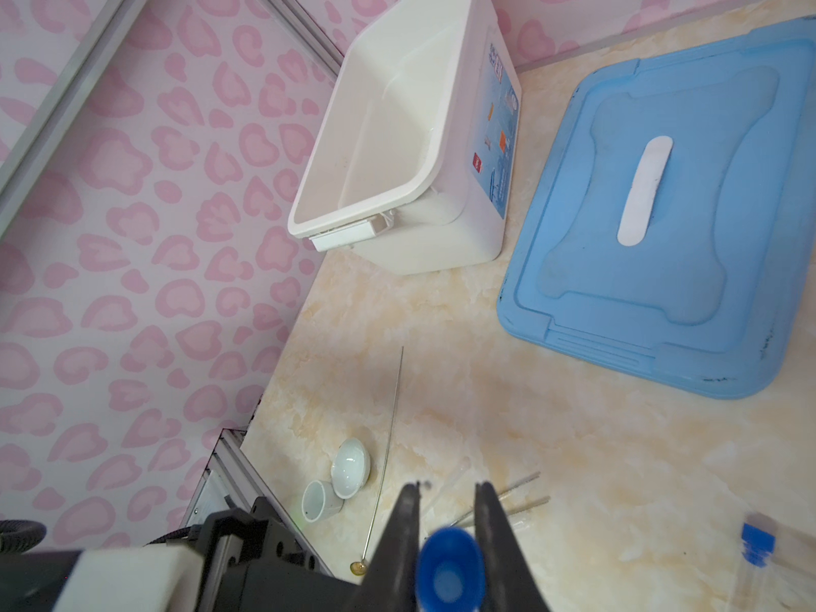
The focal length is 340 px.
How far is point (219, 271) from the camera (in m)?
0.65
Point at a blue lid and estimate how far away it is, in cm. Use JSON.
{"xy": [678, 309], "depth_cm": 28.5}
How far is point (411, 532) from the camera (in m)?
0.07
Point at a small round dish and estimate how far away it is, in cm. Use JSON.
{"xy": [351, 466], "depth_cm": 44.5}
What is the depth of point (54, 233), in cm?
49.1
